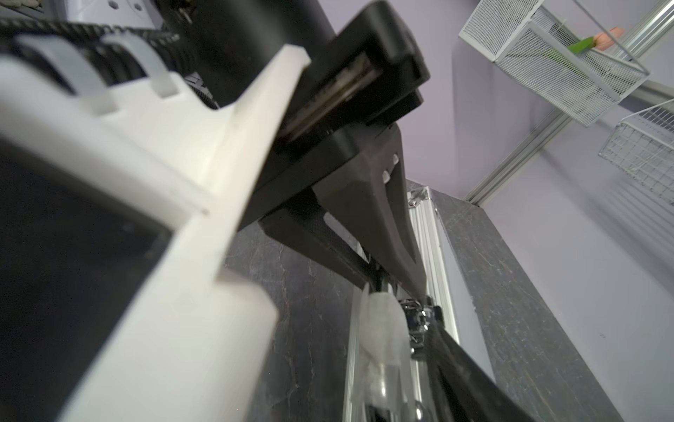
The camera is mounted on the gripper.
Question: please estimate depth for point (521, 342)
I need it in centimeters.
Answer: Somewhere near 40.3cm.

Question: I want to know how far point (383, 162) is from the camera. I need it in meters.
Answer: About 0.089m from the camera.

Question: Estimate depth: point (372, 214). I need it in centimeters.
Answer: I'd estimate 8.2cm.

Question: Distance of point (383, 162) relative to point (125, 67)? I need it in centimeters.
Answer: Somewhere around 7.5cm.

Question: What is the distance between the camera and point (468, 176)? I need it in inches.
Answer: The camera is 27.0in from point (468, 176).

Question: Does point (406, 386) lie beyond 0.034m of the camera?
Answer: yes

